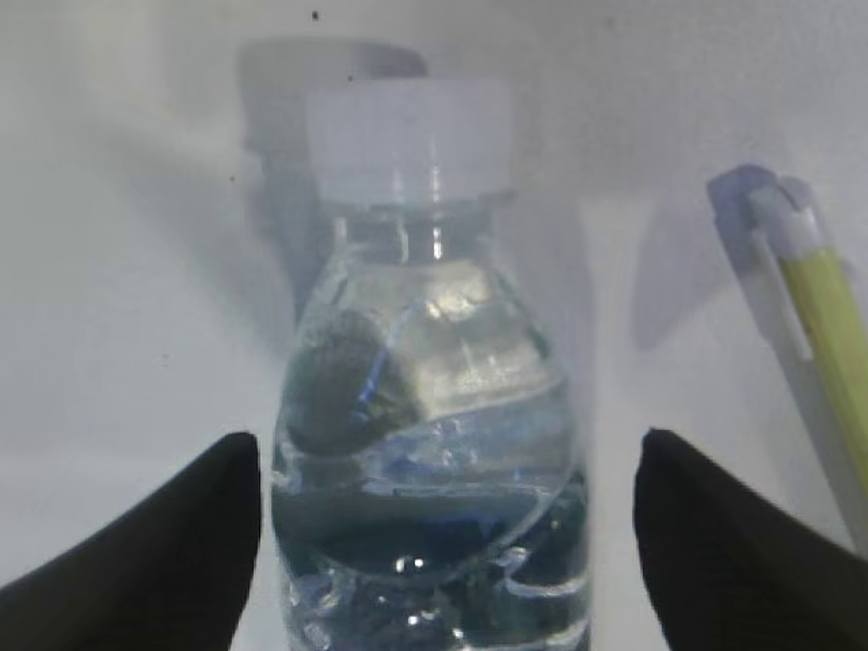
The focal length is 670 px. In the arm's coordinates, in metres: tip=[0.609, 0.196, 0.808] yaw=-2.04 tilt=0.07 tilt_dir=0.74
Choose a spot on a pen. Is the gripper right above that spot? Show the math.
Pen: at (794, 240)
Spot straight below the gripper: (454, 397)
Error right in the image ≈ 0.066 m
Error up in the image ≈ 0.039 m
Image right, in the arm's axes = (cos(yaw), sin(yaw)) = (cos(-2.04), sin(-2.04)) = (-0.452, -0.892)
Image up, in the arm's axes = (-sin(yaw), cos(yaw)) = (0.892, -0.452)
Move = error right · image right + error up · image up = 0.066 · (-0.452, -0.892) + 0.039 · (0.892, -0.452) = (0.005, -0.076) m
Goal = tip + move = (0.609, 0.196) + (0.005, -0.076) = (0.614, 0.120) m
Length of the move = √(0.005² + (-0.076)²) = 0.076 m
Lined up (within 0.02 m)? 0.076 ≥ 0.02, so no
